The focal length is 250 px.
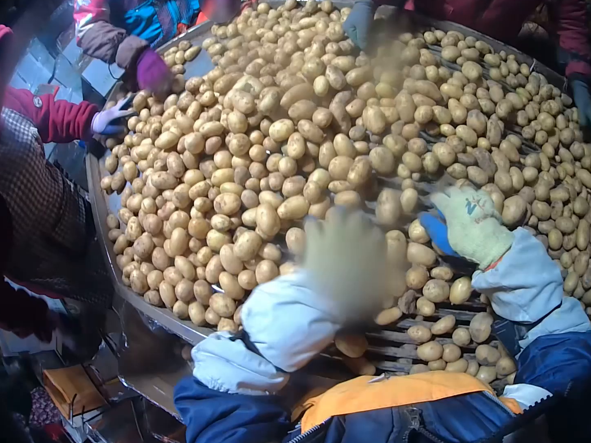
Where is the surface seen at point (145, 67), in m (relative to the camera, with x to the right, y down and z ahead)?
(-0.451, -0.420, 0.516)

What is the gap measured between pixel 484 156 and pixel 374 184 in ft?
0.85

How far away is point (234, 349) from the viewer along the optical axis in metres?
0.28

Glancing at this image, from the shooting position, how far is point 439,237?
32.9 cm

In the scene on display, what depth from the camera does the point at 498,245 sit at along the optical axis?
244 millimetres

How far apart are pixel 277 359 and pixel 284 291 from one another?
8.9cm

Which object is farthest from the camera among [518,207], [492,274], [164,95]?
[164,95]

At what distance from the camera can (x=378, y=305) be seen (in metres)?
0.41

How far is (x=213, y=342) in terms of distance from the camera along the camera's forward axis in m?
0.29

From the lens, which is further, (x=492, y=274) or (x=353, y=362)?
(x=353, y=362)

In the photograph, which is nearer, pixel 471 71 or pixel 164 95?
pixel 471 71

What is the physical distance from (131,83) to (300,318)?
3.043 feet

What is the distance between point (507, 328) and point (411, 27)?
0.81 metres

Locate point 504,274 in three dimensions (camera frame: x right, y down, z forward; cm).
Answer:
(25.0, 7.0, 22.1)

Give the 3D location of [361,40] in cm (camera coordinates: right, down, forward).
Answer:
(14.6, -44.6, 48.3)

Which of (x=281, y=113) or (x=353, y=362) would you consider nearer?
(x=353, y=362)

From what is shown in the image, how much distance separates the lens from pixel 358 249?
0.40m

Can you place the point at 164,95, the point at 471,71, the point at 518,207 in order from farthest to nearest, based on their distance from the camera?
1. the point at 164,95
2. the point at 471,71
3. the point at 518,207

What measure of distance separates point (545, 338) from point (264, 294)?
0.39 metres

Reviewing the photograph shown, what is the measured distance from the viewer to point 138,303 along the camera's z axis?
46.7cm

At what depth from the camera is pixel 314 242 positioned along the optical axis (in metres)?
0.40

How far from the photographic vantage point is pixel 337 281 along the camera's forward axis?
15.86 inches

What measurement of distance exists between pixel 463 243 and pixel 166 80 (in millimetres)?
796
